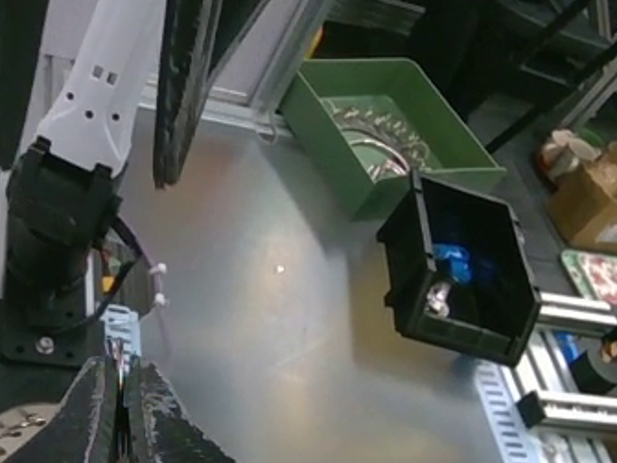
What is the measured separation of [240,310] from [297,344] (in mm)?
59

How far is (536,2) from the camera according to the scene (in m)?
2.037

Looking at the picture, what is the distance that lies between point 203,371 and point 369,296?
8.58 inches

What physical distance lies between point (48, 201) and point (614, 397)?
0.610m

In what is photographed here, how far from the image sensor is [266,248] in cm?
80.2

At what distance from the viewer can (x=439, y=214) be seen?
893mm

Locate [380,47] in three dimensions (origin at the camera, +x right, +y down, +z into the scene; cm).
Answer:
(21.0, -58.1, 267.7)

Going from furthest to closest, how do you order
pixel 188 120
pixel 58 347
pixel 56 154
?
pixel 58 347 > pixel 56 154 > pixel 188 120

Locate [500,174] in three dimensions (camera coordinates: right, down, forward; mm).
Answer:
(205, -62, 958)

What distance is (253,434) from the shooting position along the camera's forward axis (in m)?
0.648

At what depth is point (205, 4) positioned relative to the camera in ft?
0.541

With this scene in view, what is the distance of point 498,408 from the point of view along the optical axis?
0.798 m

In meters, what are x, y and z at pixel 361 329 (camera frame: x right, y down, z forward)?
(0.047, 0.094, 0.784)

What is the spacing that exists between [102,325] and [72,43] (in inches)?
14.31

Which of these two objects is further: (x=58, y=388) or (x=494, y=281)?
(x=494, y=281)

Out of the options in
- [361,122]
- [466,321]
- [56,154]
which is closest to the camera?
[56,154]

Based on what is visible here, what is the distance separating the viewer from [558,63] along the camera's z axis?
211.9 cm

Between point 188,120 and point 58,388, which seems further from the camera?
point 58,388

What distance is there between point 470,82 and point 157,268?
168.4cm

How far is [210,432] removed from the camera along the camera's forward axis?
62.9 centimetres

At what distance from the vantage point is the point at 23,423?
0.551 metres

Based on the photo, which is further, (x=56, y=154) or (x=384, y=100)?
(x=384, y=100)

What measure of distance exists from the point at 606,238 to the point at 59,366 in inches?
96.24
